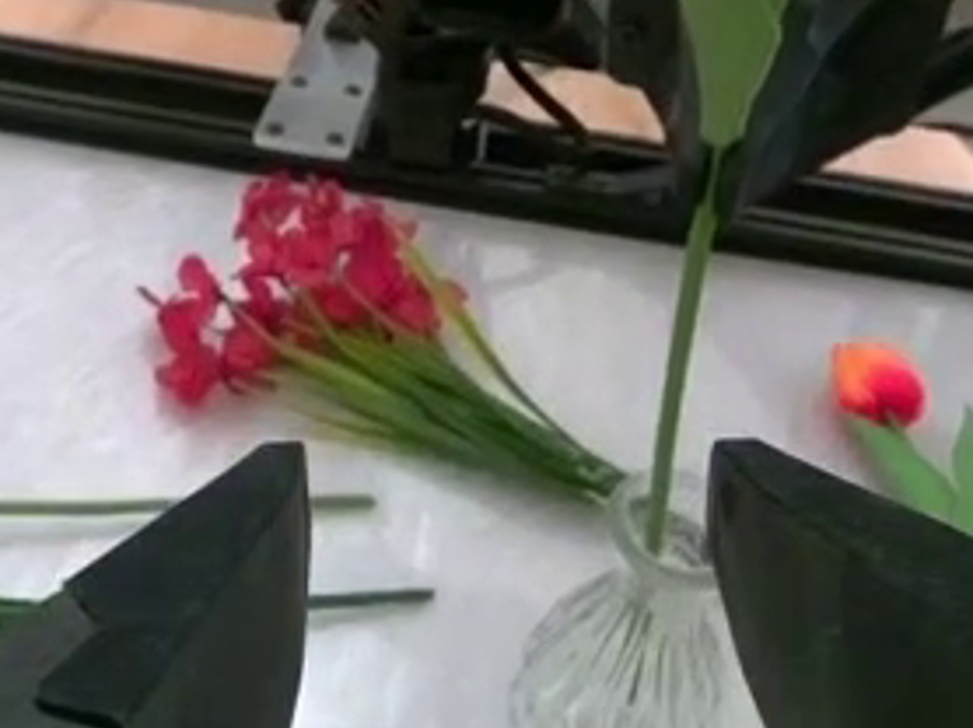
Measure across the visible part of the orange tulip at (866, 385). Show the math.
True size ≈ 3.5 cm
Endpoints: (834, 385), (922, 385)
Size in pixels = 922 - 834 = 88 px
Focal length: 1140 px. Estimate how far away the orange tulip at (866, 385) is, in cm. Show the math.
Distance from the camera = focal length × true size / size in pixels = 1140 × 3.5 / 88 = 45.3 cm
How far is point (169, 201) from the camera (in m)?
0.559
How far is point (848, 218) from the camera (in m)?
0.596
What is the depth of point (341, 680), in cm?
36.3
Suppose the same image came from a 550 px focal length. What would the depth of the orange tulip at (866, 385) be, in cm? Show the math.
Distance from the camera = focal length × true size / size in pixels = 550 × 3.5 / 88 = 21.9 cm
